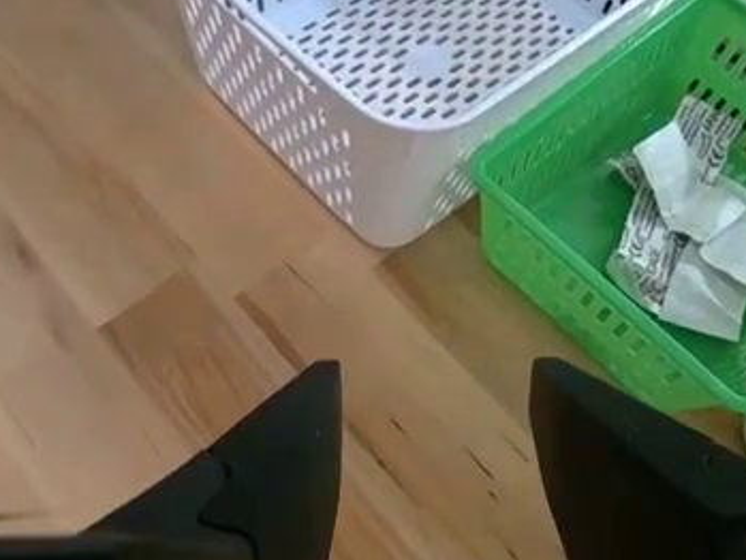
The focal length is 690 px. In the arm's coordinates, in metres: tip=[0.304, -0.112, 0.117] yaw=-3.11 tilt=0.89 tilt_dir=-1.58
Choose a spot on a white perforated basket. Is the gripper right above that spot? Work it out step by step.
White perforated basket: at (402, 5)
Where the gripper would land: (393, 526)
Gap right in the picture ≈ 0.005 m
Gap up in the picture ≈ 0.236 m
Picture right, in the arm's axes = (cos(yaw), sin(yaw)) = (cos(-3.11), sin(-3.11)) = (-1.000, -0.032)
Picture up, in the arm's axes = (-sin(yaw), cos(yaw)) = (0.032, -1.000)
Move = gap right × picture right + gap up × picture up = 0.005 × (-1.000, -0.032) + 0.236 × (0.032, -1.000) = (0.003, -0.236) m
New position = tip + move = (0.304, -0.112) + (0.003, -0.236) = (0.307, -0.348) m
Distance to move = √(0.003² + (-0.236)²) = 0.236 m
Lined up (within 0.02 m)? 0.236 ≥ 0.02, so no
